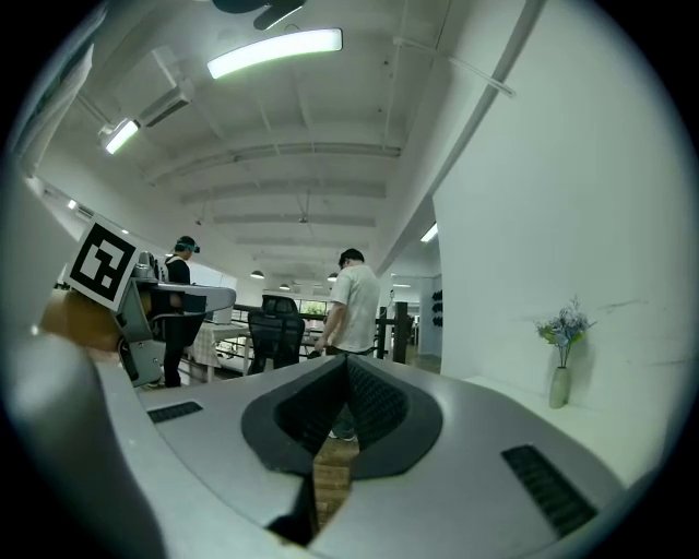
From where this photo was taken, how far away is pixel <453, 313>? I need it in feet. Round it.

~3 ft

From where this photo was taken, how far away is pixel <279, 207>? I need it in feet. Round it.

~12 ft

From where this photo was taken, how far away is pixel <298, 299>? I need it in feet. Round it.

~15 ft

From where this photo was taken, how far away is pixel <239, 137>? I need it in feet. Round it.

~6 ft

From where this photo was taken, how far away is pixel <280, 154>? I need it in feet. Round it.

~7 ft

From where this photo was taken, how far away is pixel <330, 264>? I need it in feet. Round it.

~17 ft

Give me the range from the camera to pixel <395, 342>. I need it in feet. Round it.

~7 ft

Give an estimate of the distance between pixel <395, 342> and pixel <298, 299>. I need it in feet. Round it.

~11 ft

